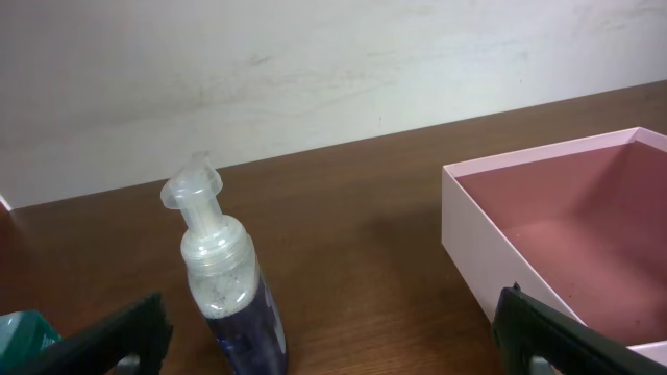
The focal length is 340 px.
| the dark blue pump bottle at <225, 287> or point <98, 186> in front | The dark blue pump bottle at <225, 287>. |
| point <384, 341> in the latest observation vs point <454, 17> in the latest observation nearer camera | Point <384, 341> in the latest observation. |
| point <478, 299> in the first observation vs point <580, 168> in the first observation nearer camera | Point <478, 299> in the first observation. |
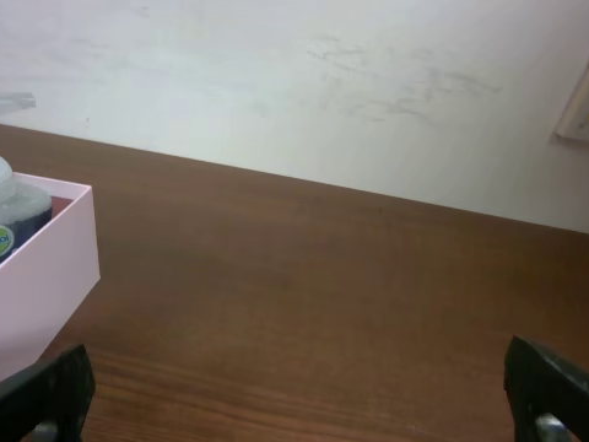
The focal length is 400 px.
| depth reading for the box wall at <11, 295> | 0.233 meters. |
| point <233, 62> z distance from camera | 0.568 meters. |
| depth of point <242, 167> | 0.640 meters. |
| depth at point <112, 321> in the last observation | 0.315 meters. |
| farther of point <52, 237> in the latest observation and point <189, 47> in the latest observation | Point <189, 47> in the latest observation. |
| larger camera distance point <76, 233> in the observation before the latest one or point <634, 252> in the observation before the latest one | Point <76, 233> in the observation before the latest one. |
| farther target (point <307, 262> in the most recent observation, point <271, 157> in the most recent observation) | Point <271, 157> in the most recent observation. |
